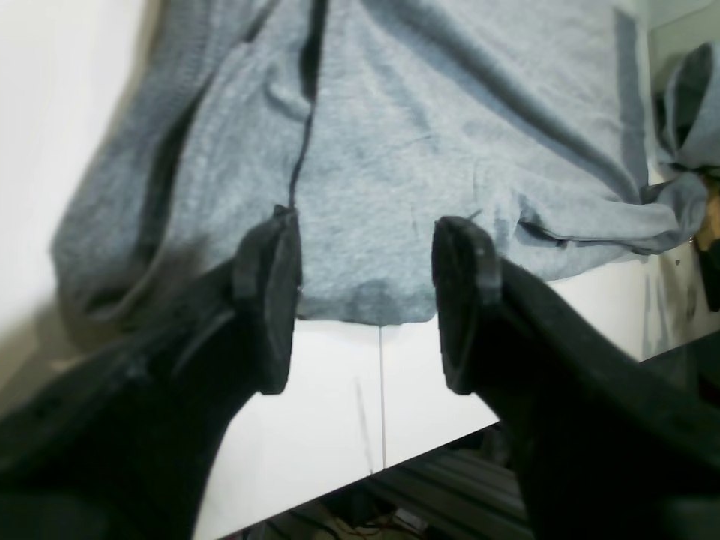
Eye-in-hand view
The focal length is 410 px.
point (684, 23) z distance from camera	0.554 m
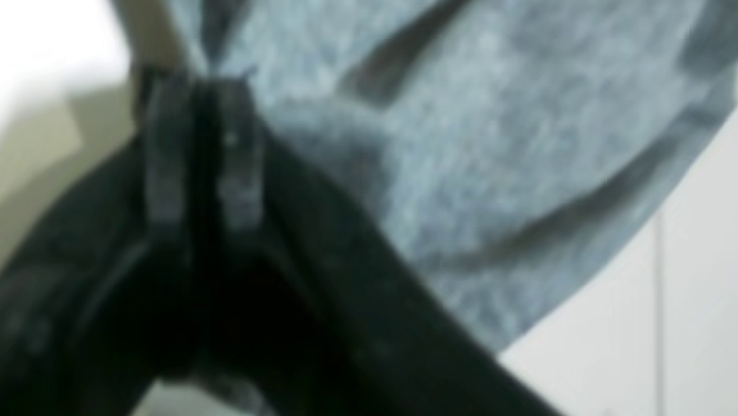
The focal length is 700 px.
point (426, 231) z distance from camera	0.149 m
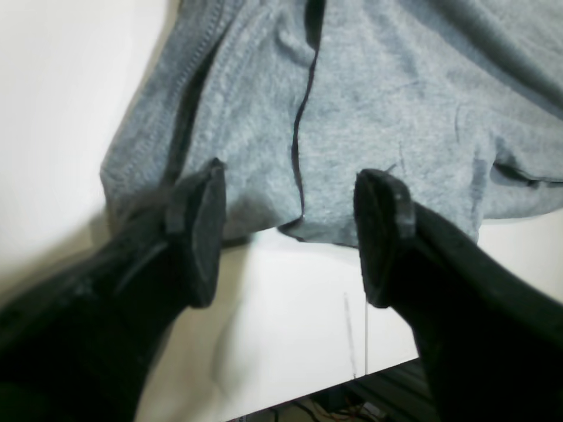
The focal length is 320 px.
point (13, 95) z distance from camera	0.128 m
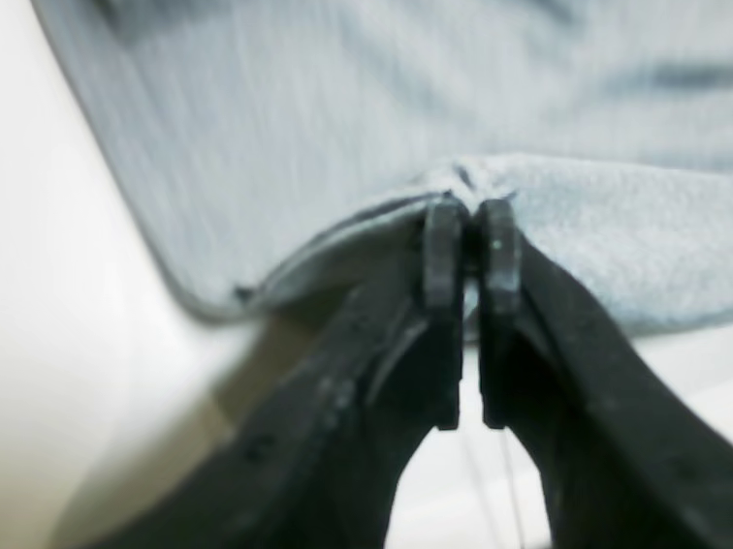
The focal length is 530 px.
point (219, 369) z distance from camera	0.199 m
